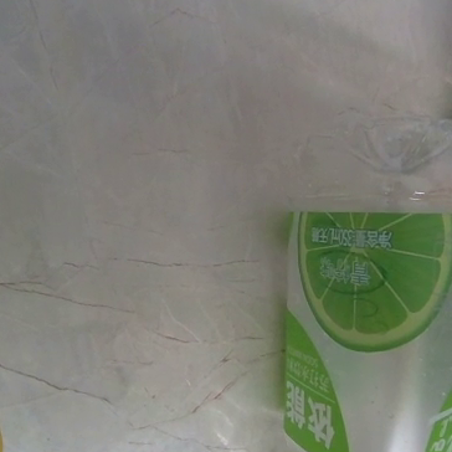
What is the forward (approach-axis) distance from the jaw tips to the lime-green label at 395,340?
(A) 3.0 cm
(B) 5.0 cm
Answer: A
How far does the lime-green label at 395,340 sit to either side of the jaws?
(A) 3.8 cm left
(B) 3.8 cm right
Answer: B
